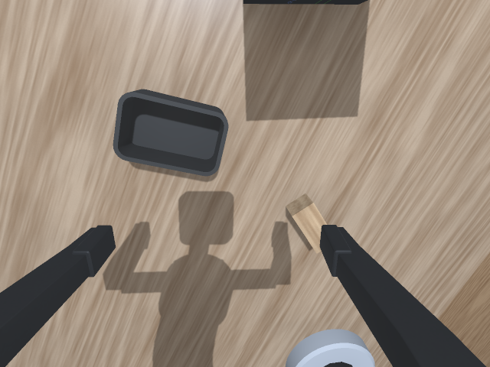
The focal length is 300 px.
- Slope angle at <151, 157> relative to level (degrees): 90 deg
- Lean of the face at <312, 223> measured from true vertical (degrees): 90 deg
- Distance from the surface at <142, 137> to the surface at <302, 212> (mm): 131 millimetres
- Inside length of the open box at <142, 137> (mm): 61 millimetres
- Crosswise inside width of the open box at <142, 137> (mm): 37 millimetres
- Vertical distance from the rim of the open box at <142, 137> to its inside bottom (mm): 31 millimetres
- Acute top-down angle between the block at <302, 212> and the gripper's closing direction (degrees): 57 deg
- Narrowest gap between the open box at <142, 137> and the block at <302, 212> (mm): 72 millimetres
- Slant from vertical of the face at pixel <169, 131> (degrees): 90 deg
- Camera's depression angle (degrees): 69 deg
